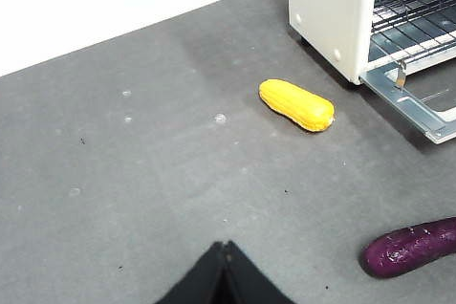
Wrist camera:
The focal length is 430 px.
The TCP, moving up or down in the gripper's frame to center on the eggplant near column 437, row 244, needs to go 14.7 centimeters down.
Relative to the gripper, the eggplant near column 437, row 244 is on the right.
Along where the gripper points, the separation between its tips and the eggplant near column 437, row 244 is 26.6 centimeters.
